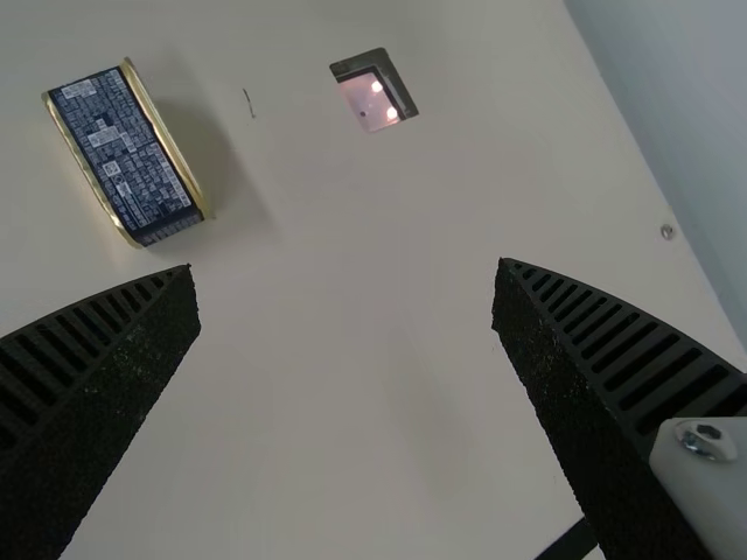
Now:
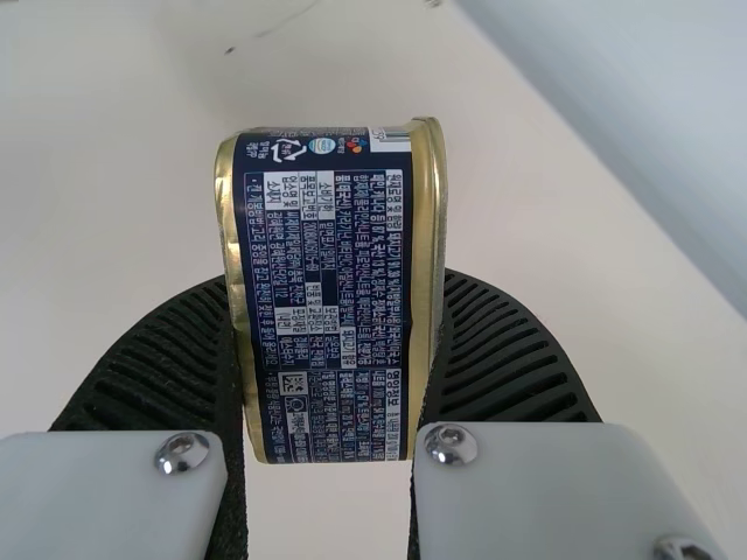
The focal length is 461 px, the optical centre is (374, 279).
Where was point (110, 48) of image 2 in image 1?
out of view
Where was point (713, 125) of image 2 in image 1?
[701, 0]
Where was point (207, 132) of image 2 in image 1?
out of view
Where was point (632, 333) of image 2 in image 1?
[574, 188]
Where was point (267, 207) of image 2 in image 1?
moved
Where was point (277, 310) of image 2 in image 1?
moved
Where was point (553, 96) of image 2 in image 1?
out of view
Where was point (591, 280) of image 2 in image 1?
[550, 133]
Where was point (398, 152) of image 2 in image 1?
moved
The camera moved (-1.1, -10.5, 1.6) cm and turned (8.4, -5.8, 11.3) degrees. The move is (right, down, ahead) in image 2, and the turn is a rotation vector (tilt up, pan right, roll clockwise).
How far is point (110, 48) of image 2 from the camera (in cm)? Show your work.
Match in image 1: out of view, so can't triangulate
Depth ≈ 40.3 cm
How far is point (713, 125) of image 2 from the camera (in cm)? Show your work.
Match in image 1: (701, 0)
Lens distortion: small
With the camera's turn undone = (701, 0) rotated by (-8.4, 5.8, -11.3) degrees = (688, 9)
Shift in y = 9 - 125 = -116 px
Pixels from centre = 9 - 279 = -270 px
Depth = (focal length × move down - pixels from centre × move ahead) / shift = (461 × (-10.5) - (-270) × 1.6) / (-116) = (-4840.5 - (-432)) / (-116) = -4408.5 / (-116) = 38.0 cm
